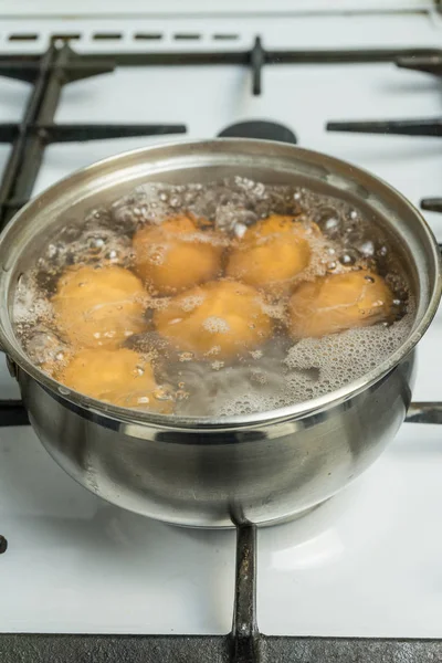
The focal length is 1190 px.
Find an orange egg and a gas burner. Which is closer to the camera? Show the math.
Orange egg: pixel (216, 319), depth ≈ 59.5 cm
Gas burner: pixel (260, 130), depth ≈ 75.2 cm
Compare the depths: 59.5 < 75.2
Closer: orange egg
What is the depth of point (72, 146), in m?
0.777
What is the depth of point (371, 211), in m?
0.622
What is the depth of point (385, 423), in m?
0.539
